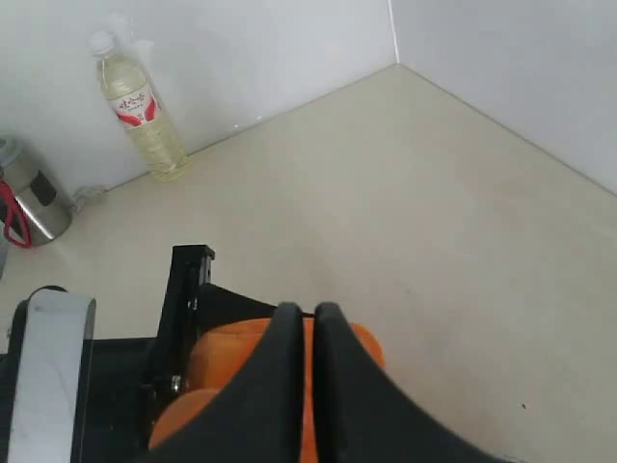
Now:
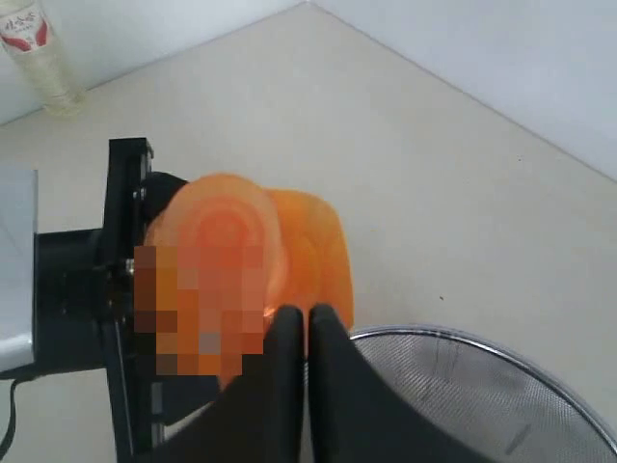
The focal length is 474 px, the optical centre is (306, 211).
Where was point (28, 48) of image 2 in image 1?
[138, 123]
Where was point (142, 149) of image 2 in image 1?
[202, 254]
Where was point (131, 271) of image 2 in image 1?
[175, 388]
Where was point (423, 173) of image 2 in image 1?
[511, 254]
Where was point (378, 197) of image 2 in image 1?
[458, 279]
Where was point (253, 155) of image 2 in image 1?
[331, 225]
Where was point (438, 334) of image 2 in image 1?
out of view
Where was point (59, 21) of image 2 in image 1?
[166, 97]
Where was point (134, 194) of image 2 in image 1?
[188, 303]
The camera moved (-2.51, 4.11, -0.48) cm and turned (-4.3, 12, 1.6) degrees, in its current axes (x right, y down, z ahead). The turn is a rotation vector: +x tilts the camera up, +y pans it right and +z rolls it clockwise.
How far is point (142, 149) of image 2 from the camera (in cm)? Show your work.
Match in image 1: (202, 254)
Lens distortion: small
Corrected for the turn = (202, 254) rotated by (4.3, -12, -1.6) degrees = (93, 225)
Parallax in y = 225 - 149 = 76 px
Pixels from centre = 225 - 211 = 14 px
Depth = (focal length * move down - pixels from centre * move ahead) / parallax = (474 * 4.11 - 14 * (-0.48)) / 76 = (1948.14 - (-6.72)) / 76 = 1954.86 / 76 = 25.7 cm
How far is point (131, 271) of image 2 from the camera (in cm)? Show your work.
Match in image 1: (175, 388)
Lens distortion: small
Corrected for the turn = (175, 388) rotated by (4.3, -12, -1.6) degrees = (70, 366)
Parallax in y = 366 - 271 = 95 px
Pixels from centre = 366 - 211 = 155 px
Depth = (focal length * move down - pixels from centre * move ahead) / parallax = (474 * 4.11 - 155 * (-0.48)) / 95 = (1948.14 - (-74.4)) / 95 = 2022.54 / 95 = 21.3 cm
